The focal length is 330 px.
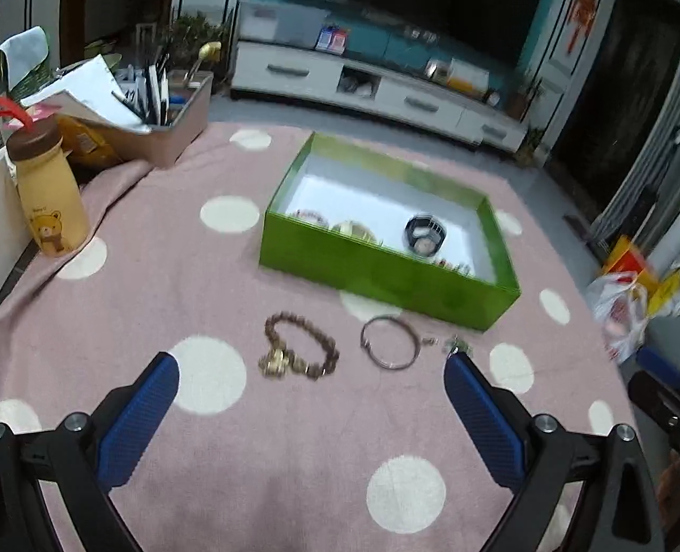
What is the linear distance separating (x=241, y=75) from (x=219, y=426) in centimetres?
183.8

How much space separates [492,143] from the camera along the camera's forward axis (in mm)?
2064

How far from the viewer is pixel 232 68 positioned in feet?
4.931

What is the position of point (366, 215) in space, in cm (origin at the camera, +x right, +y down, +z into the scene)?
(3.8, -8.3, 44.5)

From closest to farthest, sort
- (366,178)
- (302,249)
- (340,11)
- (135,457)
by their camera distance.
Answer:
(135,457), (302,249), (366,178), (340,11)

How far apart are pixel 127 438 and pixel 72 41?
9.270 feet

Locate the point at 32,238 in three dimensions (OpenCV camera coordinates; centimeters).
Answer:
(-35.8, -3.9, 25.5)

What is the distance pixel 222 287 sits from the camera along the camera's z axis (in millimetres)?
303

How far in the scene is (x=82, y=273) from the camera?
0.839 feet

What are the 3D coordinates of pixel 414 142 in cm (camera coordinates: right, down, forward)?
(47.8, -82.1, 188.0)

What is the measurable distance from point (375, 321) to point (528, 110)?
2.695 metres

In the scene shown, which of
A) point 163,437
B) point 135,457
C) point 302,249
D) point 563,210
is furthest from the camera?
point 563,210

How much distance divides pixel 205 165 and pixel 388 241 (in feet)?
0.918

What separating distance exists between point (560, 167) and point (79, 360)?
10.786 ft

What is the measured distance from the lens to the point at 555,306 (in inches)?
17.49

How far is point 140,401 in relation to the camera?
0.075 m

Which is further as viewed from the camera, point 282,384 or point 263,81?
point 263,81

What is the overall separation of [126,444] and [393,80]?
78.94 inches

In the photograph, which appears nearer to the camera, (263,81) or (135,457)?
(135,457)

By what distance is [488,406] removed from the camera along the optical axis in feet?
0.265

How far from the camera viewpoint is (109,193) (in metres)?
0.314

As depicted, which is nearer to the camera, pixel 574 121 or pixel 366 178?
pixel 366 178

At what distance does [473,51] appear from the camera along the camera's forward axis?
175.3 centimetres
